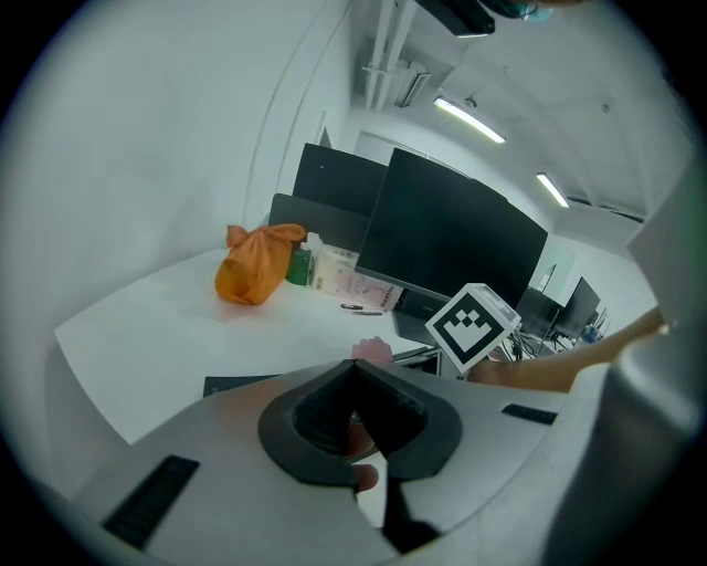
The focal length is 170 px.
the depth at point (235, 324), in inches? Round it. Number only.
11

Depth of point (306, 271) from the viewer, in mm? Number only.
494

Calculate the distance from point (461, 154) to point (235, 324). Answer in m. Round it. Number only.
3.85

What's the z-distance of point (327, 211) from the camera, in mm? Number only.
502

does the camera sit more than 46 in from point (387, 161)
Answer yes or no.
yes

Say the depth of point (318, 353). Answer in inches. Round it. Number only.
12

